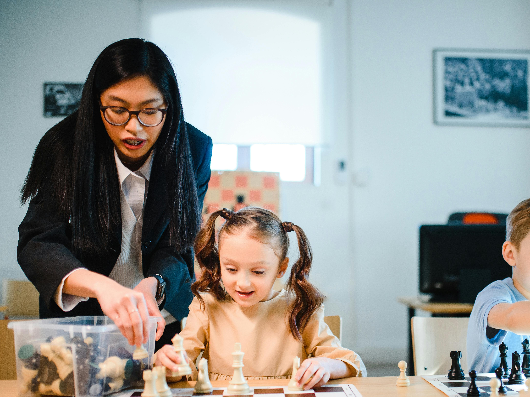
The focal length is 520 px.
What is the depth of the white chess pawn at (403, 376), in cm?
140.0
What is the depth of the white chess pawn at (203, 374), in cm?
129.8
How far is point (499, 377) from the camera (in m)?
1.38
